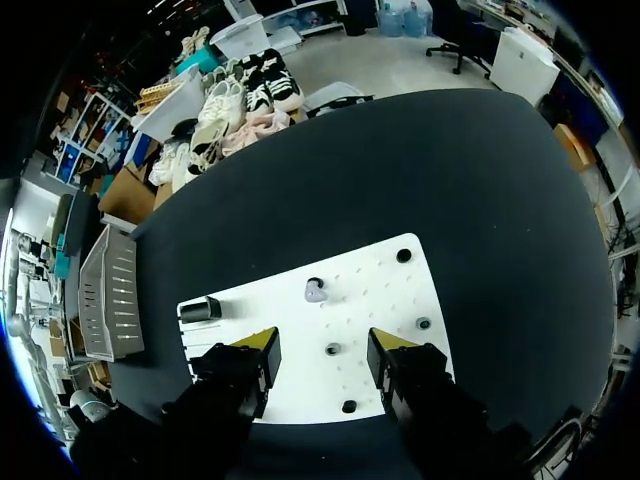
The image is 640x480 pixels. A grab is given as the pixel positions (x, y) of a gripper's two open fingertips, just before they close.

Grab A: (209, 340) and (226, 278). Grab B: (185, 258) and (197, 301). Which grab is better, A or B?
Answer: A

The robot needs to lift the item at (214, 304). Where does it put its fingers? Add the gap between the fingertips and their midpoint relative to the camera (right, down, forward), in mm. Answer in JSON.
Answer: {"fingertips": [[203, 293], [210, 330]], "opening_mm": 43, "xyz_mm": [-132, 68, 203]}

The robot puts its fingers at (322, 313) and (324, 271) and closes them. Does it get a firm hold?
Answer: Yes

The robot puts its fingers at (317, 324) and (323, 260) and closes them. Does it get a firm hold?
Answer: Yes

